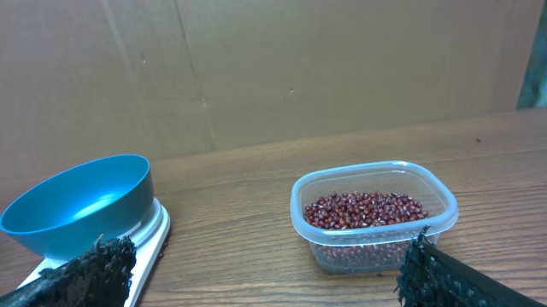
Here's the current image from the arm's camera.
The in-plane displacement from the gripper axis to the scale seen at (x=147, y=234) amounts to 15.9 cm to the left and 17.1 cm down.
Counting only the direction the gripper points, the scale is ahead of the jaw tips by 20.3 cm.
